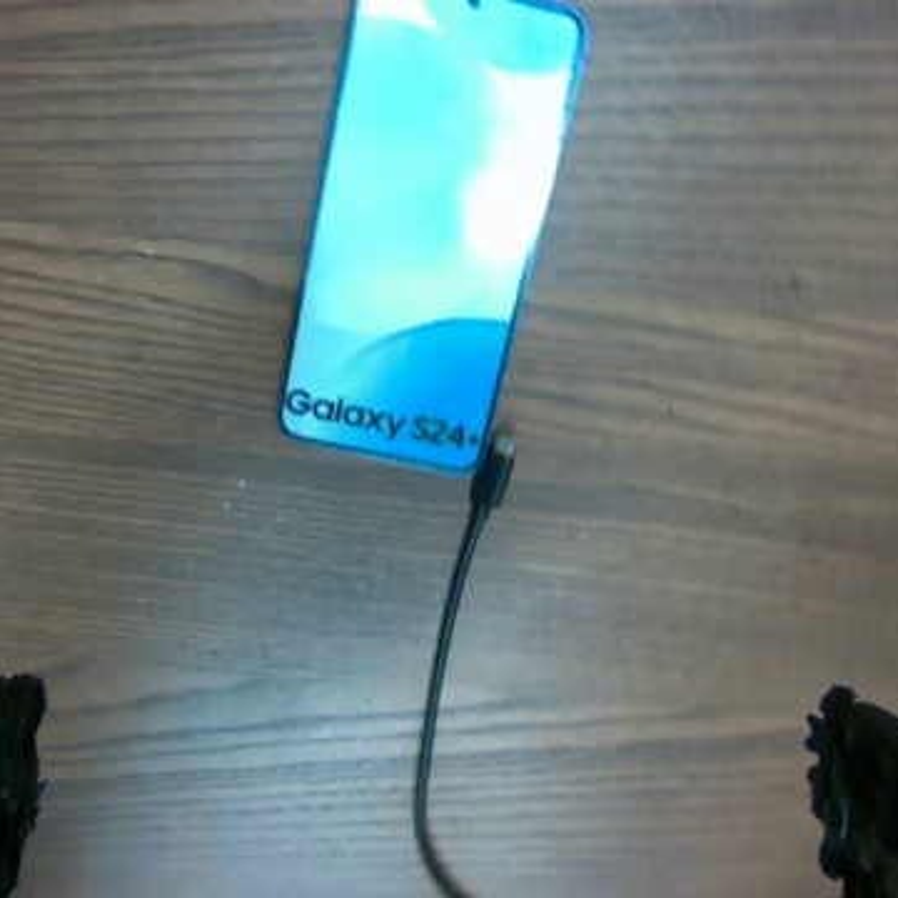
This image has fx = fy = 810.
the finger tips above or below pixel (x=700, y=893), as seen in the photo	above
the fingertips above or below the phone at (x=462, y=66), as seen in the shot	below
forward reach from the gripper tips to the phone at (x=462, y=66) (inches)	8
